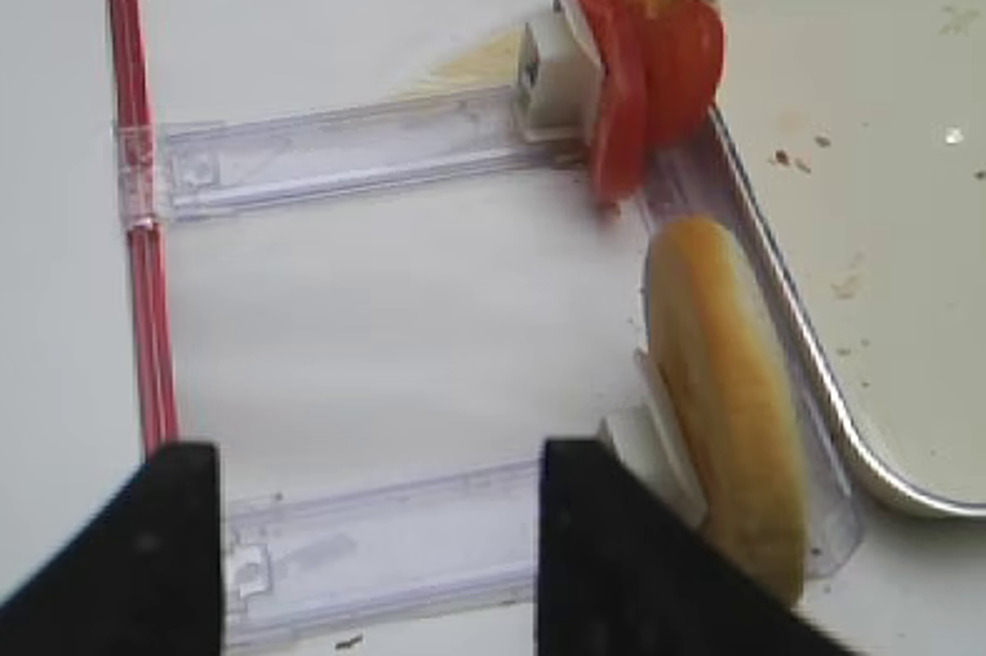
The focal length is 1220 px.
end effector to the red strip near (156, 384) axial ... 222 millimetres.
L/R offset to the red strip near (156, 384) ... 63 millimetres to the left.
